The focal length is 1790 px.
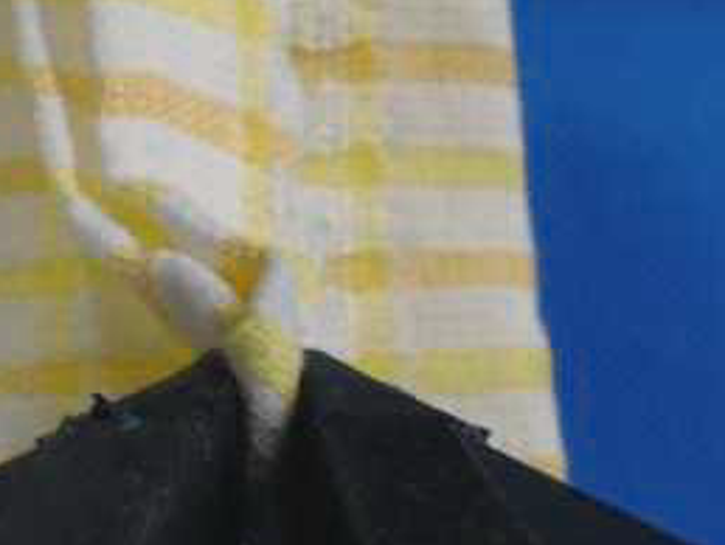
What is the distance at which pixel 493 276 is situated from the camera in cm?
20.7

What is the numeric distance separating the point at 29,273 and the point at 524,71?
7.5cm

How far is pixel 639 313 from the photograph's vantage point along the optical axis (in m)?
0.223

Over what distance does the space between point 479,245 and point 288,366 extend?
0.072 m

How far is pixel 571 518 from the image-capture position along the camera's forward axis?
11.3cm

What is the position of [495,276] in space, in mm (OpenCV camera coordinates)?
(15, 1, 207)

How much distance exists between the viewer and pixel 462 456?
0.413 feet

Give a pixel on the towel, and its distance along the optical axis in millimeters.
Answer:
[259,349], 139 millimeters

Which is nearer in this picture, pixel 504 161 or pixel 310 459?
pixel 310 459

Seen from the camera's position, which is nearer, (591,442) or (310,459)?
(310,459)

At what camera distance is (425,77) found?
0.708ft

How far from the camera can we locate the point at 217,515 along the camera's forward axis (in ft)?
0.441

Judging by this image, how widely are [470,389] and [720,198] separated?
5.1cm

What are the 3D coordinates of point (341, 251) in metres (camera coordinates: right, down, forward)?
(-0.002, -0.002, 0.208)

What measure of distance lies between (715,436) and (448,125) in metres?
0.050

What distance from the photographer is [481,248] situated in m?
0.208

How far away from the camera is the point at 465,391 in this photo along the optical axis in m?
0.200
